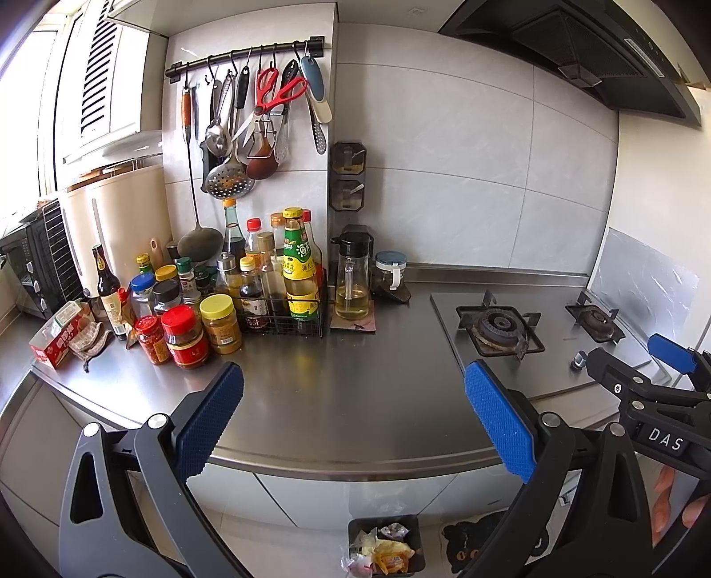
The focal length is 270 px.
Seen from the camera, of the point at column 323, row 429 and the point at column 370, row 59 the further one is the point at column 370, row 59.
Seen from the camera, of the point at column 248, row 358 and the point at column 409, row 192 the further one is the point at column 409, row 192.
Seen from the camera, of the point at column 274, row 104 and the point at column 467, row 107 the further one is the point at column 467, row 107.
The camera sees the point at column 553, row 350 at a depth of 52.5cm.
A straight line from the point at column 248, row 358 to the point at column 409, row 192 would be 58.3cm long.
